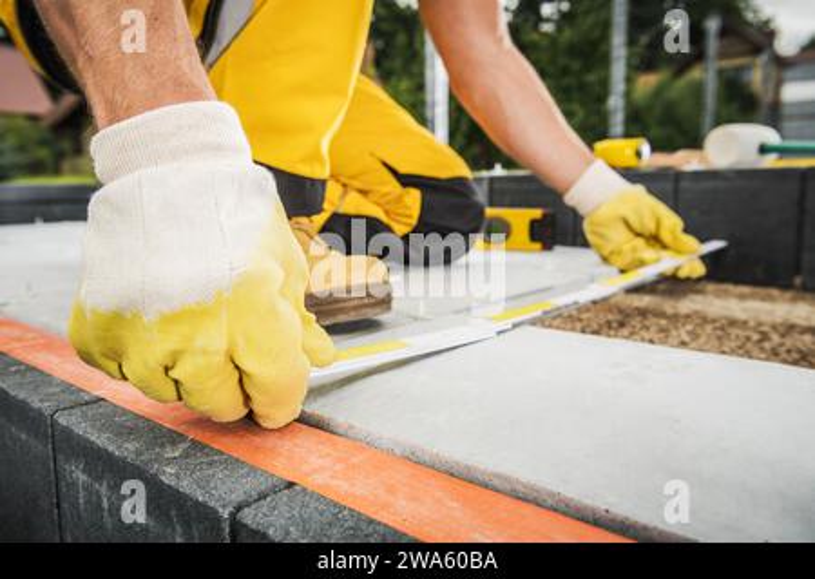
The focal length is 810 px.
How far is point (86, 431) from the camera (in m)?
0.558
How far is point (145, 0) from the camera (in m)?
0.540
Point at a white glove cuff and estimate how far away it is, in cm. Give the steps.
Location: (171, 140)
Edges: (91, 152), (241, 129)
Apparent size = √((241 - 91)² + (152 - 129)²) = 152 px
Actual size ≈ 9.8 cm
Depth = focal length × actual size / apparent size = 810 × 9.8 / 152 = 52.2 cm
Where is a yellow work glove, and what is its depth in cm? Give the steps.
Location: (196, 272)
Edges: (145, 116), (261, 424)
Apparent size = √((261 - 145)² + (424 - 116)²) = 329 px
Actual size ≈ 20.8 cm
Depth = focal length × actual size / apparent size = 810 × 20.8 / 329 = 51.2 cm
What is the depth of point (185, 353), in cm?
50.7
